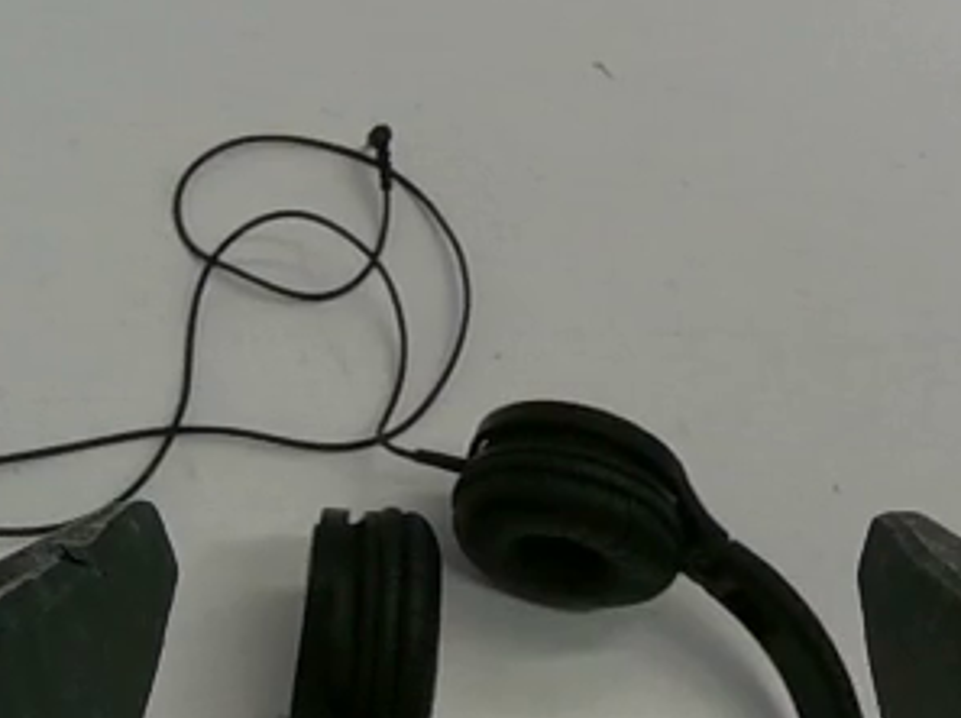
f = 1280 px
the round earcup at (567, 509) width:
6.5 cm.
the round earcup at (567, 509) z-depth:
34.8 cm.
